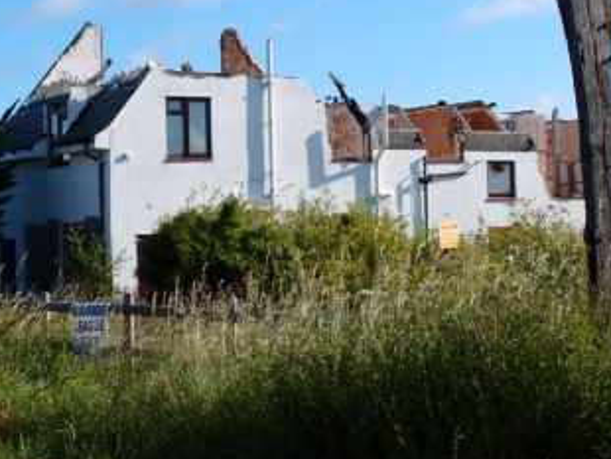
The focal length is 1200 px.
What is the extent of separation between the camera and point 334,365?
24.4 feet

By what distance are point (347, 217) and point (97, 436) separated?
21588 mm

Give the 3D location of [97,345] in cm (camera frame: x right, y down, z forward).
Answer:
(-208, 117, 1187)

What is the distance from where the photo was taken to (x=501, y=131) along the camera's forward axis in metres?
45.0

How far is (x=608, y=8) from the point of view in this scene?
813cm

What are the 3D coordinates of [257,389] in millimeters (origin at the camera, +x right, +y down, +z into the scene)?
(-317, 1039, 7834)

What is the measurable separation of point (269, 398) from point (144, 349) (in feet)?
12.6

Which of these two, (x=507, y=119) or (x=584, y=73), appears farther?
(x=507, y=119)

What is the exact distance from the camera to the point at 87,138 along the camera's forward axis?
30.3 m

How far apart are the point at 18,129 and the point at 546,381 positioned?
3109 cm

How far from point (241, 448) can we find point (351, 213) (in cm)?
2290

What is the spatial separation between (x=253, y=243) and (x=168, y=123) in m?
5.36

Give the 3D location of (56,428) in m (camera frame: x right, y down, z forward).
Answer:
(-1.99, 1.60, 9.49)

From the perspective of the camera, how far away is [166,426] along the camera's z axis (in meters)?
8.01

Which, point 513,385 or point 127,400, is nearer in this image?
point 513,385

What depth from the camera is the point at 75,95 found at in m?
33.5

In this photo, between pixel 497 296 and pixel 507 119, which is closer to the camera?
pixel 497 296

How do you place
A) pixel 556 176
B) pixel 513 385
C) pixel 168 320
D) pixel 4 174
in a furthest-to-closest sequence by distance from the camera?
1. pixel 556 176
2. pixel 4 174
3. pixel 168 320
4. pixel 513 385

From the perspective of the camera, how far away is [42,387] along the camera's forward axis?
1095 centimetres

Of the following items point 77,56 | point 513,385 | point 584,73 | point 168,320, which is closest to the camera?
point 513,385

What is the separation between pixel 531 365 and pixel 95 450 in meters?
3.29

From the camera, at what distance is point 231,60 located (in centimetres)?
3524

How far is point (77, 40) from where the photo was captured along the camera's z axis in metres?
39.2
